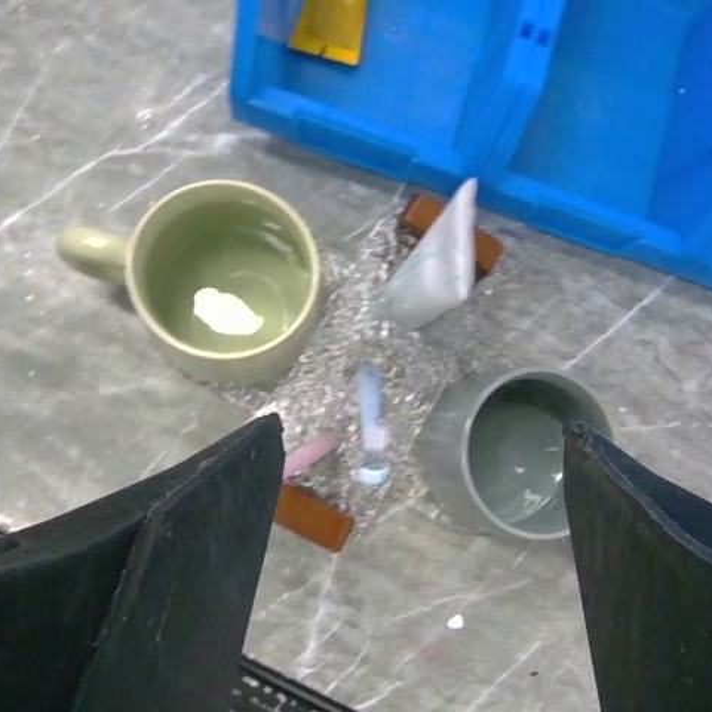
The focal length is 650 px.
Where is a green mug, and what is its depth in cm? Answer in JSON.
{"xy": [215, 266], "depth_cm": 39.4}
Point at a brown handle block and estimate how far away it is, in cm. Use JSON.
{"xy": [307, 515], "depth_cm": 32.0}
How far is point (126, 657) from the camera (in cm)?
7.8
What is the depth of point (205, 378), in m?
0.38
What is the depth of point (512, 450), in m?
0.42
